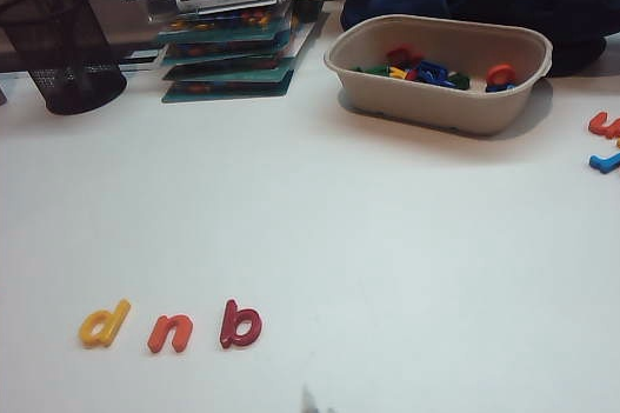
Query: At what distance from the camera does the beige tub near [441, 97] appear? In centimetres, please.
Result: 41.9 cm.
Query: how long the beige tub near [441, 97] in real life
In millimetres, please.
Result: 177 mm.
